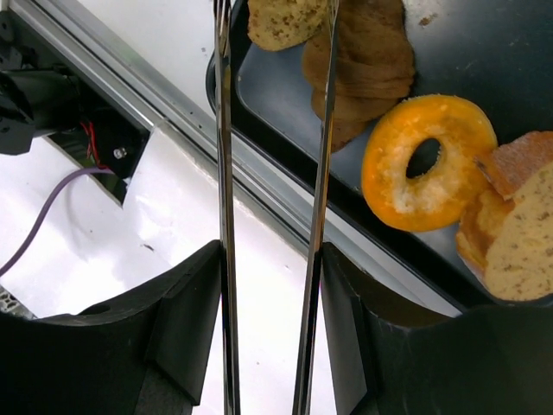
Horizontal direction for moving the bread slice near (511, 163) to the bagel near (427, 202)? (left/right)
left
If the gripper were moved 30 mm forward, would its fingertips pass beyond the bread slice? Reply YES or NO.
NO
